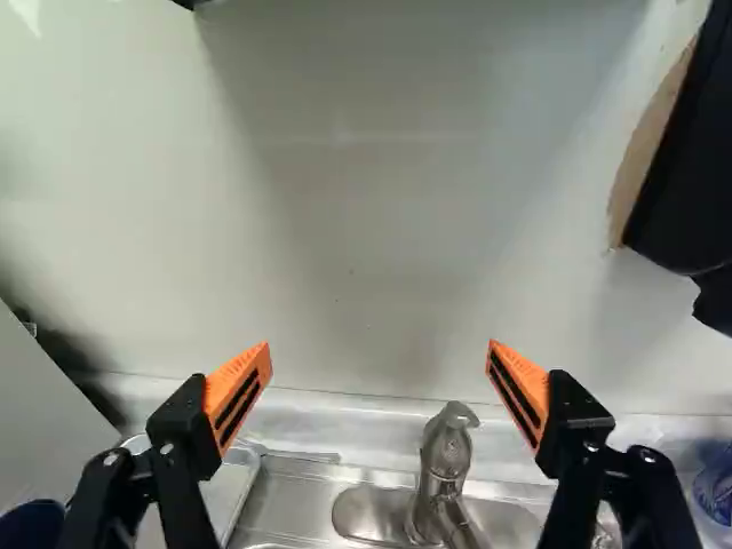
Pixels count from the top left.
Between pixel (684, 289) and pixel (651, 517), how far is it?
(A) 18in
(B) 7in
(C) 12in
C
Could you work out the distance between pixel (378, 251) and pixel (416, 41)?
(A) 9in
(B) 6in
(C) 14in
B
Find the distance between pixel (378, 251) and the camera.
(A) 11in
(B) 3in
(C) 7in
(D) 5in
A
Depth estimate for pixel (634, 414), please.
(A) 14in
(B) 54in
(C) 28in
A
